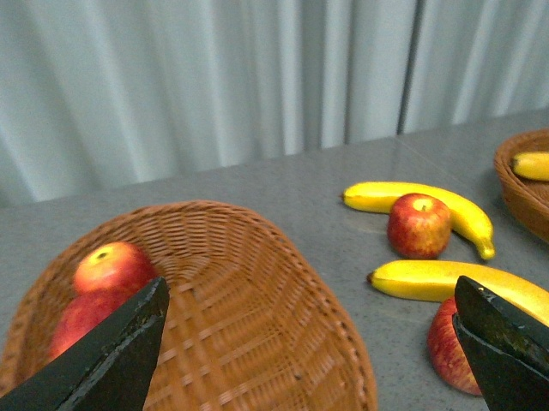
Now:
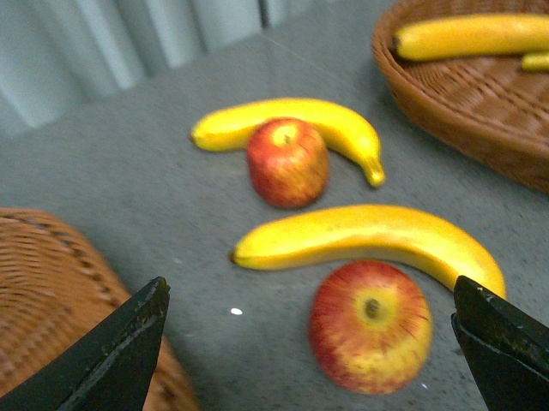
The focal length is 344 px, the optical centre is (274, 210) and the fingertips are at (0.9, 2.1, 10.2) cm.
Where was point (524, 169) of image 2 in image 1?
out of view
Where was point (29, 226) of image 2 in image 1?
[247, 218]
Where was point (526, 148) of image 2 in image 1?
out of view
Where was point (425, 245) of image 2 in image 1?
[525, 303]
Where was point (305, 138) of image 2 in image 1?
[439, 209]
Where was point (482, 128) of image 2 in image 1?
out of view
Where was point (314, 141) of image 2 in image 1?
[445, 213]
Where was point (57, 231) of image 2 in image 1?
[265, 225]
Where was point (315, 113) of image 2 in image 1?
[442, 198]
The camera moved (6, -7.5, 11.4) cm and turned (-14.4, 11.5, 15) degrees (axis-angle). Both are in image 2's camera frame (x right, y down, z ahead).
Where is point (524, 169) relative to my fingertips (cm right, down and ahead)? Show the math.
In image 1: out of view, so can't triangulate
Estimated depth ≈ 27.7 cm
Right of the camera ≈ 20.5 cm
Down from the camera ≈ -3.3 cm
Offset = (right, down, depth) − fingertips = (20.5, -3.3, 27.7) − (0.9, 2.1, 10.2) = (19.6, -5.4, 17.5) cm
Would closing now pinch that exact spot? no
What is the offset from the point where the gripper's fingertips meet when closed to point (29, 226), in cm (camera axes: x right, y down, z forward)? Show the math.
In image 1: (247, 218)
Lens distortion: small
Corrected for the turn = (247, 218) rotated by (14.4, -11.5, -15) degrees = (166, 146)
Shift in x = 166 − 29 = 137 px
Pixels from centre = 166 − 274 = -108 px
Depth = (focal length × move right − pixels from centre × move ahead) / shift = (344 × 6 − (-108) × 11.4) / 137 = (2064 − (-1231.2)) / 137 = 3295.2 / 137 = 24.1 cm
Right of the camera ≈ -17.4 cm
Down from the camera ≈ 1.1 cm
Offset = (right, down, depth) − fingertips = (-17.4, 1.1, 24.1) − (0.9, 2.1, 10.2) = (-18.3, -1.0, 13.9) cm
Would closing now pinch that exact spot? no
